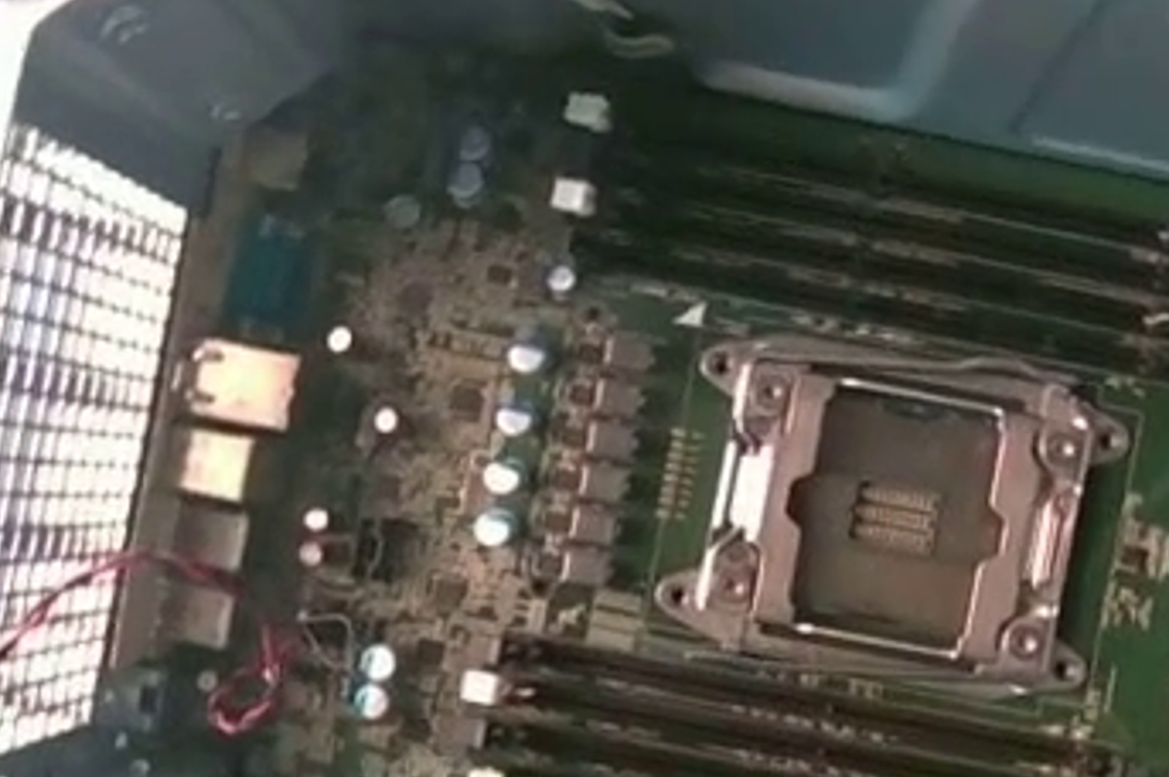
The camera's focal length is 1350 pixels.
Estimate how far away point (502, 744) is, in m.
0.32
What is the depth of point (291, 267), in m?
0.32
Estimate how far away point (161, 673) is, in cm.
30.2
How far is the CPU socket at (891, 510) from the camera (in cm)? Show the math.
Real size ≈ 8.4 cm
Endpoints: (721, 482), (1071, 540)
Size in pixels = √((1071 - 721)² + (540 - 482)²) = 355 px
Depth = focal length × real size / size in pixels = 1350 × 8.4 / 355 = 31.9 cm
